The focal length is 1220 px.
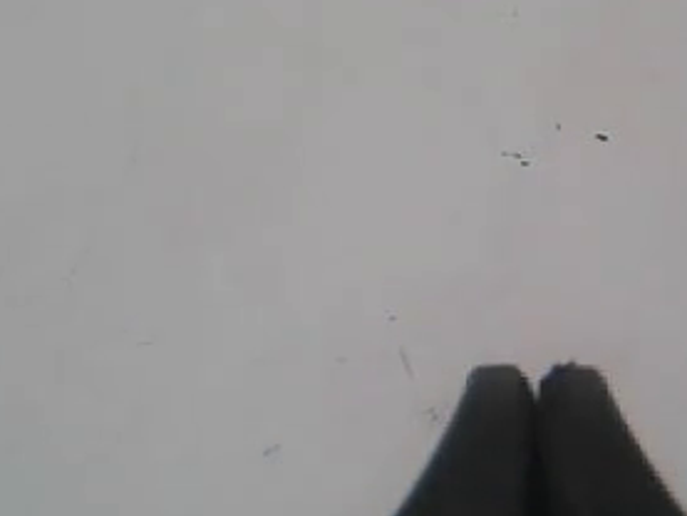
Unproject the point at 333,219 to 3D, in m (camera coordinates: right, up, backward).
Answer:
(-0.002, 0.010, -0.313)

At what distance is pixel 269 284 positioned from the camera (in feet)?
1.00

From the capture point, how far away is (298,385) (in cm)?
28.4

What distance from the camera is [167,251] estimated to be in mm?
317

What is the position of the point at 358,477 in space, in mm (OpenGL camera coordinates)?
(4, -46, -267)

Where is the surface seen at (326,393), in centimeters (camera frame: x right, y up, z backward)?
(-0.3, -3.0, -28.1)

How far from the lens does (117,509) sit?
0.27 m

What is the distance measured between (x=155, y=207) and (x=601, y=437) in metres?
0.24

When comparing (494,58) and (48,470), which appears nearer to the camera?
(48,470)

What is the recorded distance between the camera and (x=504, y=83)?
335 millimetres

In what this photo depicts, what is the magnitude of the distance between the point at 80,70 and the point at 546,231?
15.3cm

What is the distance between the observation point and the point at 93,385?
29.6cm

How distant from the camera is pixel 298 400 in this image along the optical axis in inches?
11.08

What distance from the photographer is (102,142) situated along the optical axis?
347 millimetres

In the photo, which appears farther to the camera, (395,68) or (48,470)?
(395,68)

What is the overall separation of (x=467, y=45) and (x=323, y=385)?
0.12 m

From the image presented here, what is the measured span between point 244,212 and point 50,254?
4.9 centimetres

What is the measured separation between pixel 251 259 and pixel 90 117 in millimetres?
76

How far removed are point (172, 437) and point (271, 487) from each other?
2.7cm

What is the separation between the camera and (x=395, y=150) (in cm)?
32.5
